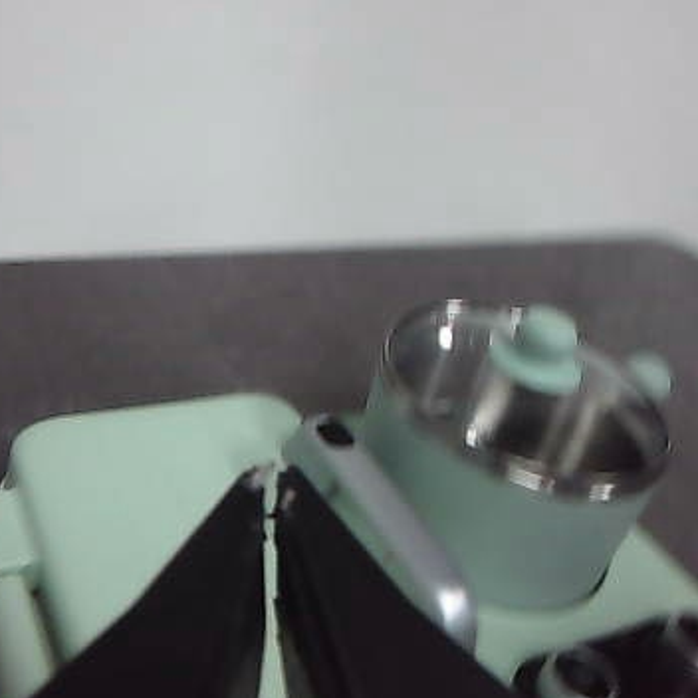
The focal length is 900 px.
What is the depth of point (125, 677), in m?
0.075
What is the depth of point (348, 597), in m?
0.086
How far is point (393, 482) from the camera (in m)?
0.467
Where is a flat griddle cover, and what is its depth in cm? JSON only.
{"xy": [127, 490], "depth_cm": 43.9}
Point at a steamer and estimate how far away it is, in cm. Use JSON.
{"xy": [514, 500], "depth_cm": 42.8}
